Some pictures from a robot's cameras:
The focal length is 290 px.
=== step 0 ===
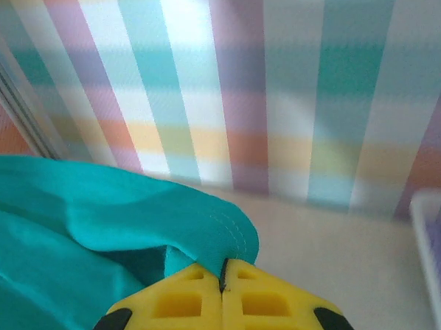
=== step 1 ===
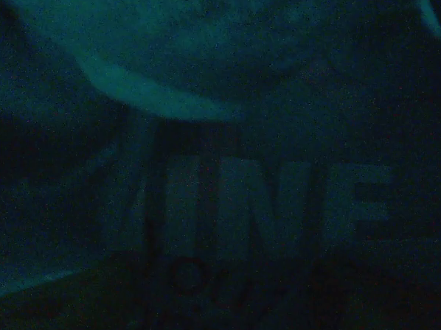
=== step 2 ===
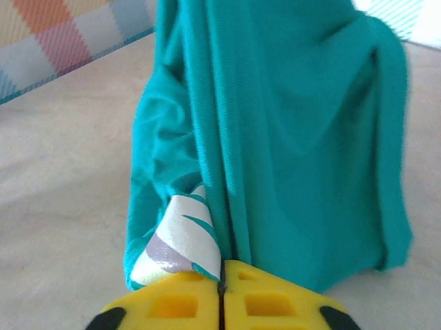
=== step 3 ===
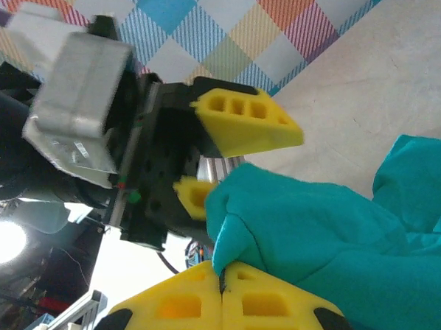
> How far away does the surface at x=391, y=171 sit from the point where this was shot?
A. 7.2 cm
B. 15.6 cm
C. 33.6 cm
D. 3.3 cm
C. 33.6 cm
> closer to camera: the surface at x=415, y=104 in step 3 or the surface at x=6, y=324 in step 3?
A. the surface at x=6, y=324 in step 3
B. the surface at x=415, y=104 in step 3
B. the surface at x=415, y=104 in step 3
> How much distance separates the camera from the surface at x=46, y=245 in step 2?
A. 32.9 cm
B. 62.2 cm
A. 32.9 cm
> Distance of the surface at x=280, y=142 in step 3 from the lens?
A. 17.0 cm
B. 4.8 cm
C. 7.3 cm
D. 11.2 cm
A. 17.0 cm
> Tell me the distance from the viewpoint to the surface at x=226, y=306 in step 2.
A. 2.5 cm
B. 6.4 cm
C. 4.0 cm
B. 6.4 cm
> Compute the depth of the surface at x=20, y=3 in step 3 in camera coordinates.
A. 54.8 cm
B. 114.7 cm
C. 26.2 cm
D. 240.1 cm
A. 54.8 cm
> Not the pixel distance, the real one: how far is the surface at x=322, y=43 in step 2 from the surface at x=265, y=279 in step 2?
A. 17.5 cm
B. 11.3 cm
B. 11.3 cm
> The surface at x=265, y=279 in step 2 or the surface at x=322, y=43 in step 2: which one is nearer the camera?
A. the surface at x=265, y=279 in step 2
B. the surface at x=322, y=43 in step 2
A. the surface at x=265, y=279 in step 2
